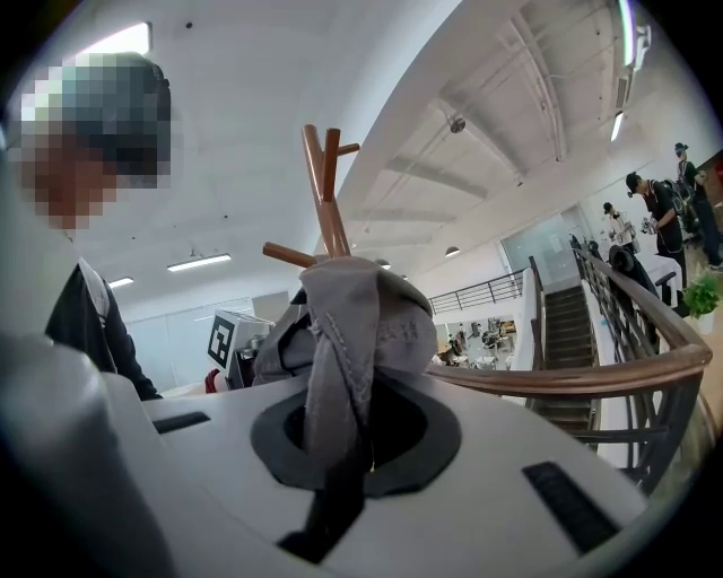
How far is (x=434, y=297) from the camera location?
6189 mm

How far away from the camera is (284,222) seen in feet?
9.984

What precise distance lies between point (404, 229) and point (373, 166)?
4.261 metres

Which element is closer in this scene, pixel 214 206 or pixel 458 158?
pixel 214 206

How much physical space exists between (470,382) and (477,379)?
0.025 metres

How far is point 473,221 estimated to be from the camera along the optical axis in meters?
4.594

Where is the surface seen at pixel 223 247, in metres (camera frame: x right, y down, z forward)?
(-2.881, -0.807, 2.882)

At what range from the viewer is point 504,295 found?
4359 mm

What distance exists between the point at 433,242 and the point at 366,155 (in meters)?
5.920

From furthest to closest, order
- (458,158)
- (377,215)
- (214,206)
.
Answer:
(377,215)
(458,158)
(214,206)

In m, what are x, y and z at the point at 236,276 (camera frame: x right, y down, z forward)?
(-2.680, -0.232, 3.123)

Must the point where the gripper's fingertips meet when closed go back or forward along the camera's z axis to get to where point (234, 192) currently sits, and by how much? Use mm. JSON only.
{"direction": "forward", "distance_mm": 1893}

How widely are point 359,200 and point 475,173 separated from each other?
3.813 m

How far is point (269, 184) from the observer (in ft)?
7.042

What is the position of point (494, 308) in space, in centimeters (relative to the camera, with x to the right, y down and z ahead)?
(418.4, 69.8, 465.4)

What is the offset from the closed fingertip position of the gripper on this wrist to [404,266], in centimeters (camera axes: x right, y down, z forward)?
(171.6, -87.5, 674.7)

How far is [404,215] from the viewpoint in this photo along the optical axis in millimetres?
4118

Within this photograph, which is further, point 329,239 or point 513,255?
point 513,255

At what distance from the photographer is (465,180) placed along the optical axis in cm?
329.4

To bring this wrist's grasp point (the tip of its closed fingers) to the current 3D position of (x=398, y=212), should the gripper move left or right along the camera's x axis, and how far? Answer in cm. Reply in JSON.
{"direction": "right", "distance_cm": 87.4}

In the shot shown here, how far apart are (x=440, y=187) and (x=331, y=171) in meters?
4.237

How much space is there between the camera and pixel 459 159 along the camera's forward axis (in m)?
2.640

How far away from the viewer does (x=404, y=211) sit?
4040 millimetres

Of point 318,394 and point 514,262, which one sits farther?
point 514,262

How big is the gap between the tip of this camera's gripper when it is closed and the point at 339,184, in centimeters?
104.7

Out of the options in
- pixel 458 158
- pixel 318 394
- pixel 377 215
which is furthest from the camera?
pixel 377 215

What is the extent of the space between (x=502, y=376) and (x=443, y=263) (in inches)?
247.14
